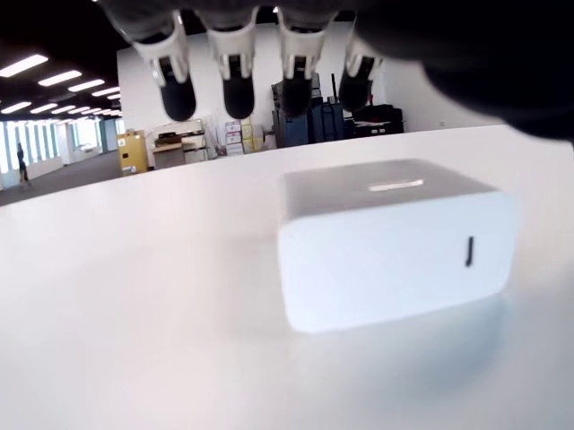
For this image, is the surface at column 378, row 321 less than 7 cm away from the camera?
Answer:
nope
